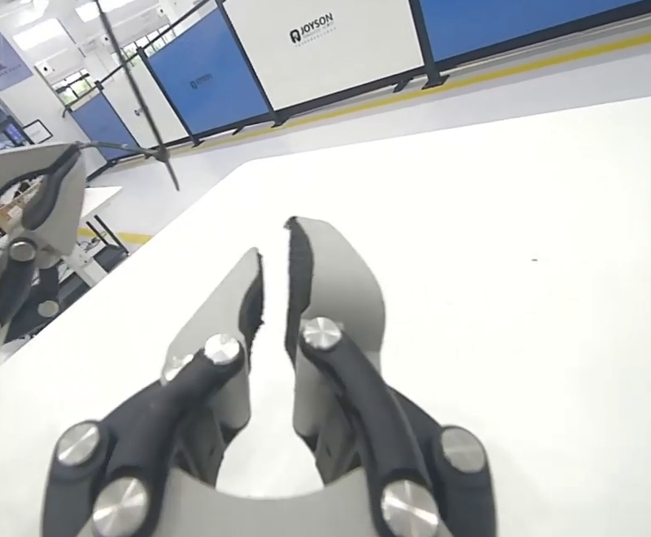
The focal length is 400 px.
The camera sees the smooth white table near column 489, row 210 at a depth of 34cm.
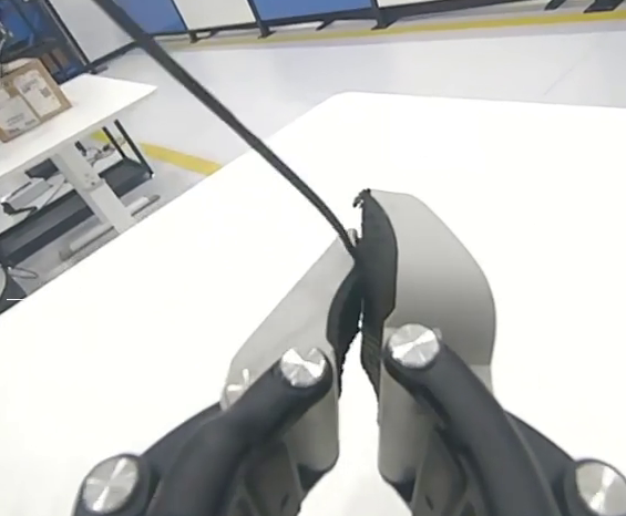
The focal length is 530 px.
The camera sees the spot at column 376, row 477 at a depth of 26cm.
